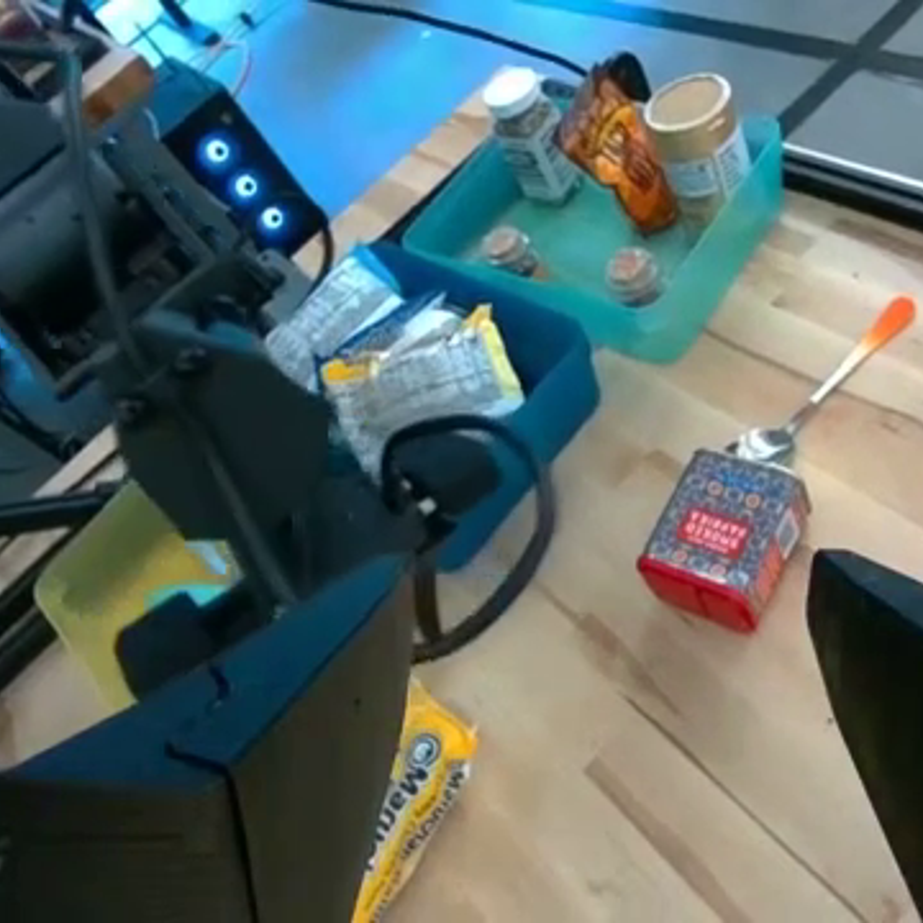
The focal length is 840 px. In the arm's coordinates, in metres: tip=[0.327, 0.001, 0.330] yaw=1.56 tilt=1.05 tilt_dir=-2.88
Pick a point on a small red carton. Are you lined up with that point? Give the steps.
Small red carton: pixel (721, 542)
Spot straight below the gripper: (918, 918)
Offset right in the picture ≈ -0.052 m
Offset up in the picture ≈ 0.174 m
Picture right, in the arm's axes = (cos(yaw), sin(yaw)) = (cos(1.56), sin(1.56)) = (0.011, 1.000)
Picture up, in the arm's axes = (-sin(yaw), cos(yaw)) = (-1.000, 0.011)
Move = offset right × picture right + offset up × picture up = -0.052 × (0.011, 1.000) + 0.174 × (-1.000, 0.011) = (-0.175, -0.050) m
New position = tip + move = (0.327, 0.001) + (-0.175, -0.050) = (0.152, -0.049) m
Length of the move = √((-0.175)² + (-0.050)²) = 0.182 m
Lined up (within 0.02 m)? 0.182 ≥ 0.02, so no
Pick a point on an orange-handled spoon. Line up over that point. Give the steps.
Orange-handled spoon: pixel (767, 444)
Spot straight below the gripper: (918, 918)
Offset right in the picture ≈ -0.024 m
Offset up in the picture ≈ 0.253 m
Picture right, in the arm's axes = (cos(yaw), sin(yaw)) = (cos(1.56), sin(1.56)) = (0.011, 1.000)
Picture up, in the arm's axes = (-sin(yaw), cos(yaw)) = (-1.000, 0.011)
Move = offset right × picture right + offset up × picture up = -0.024 × (0.011, 1.000) + 0.253 × (-1.000, 0.011) = (-0.253, -0.021) m
New position = tip + move = (0.327, 0.001) + (-0.253, -0.021) = (0.074, -0.020) m
Length of the move = √((-0.253)² + (-0.021)²) = 0.254 m
Already lined up (within 0.02 m)? 0.254 ≥ 0.02, so no
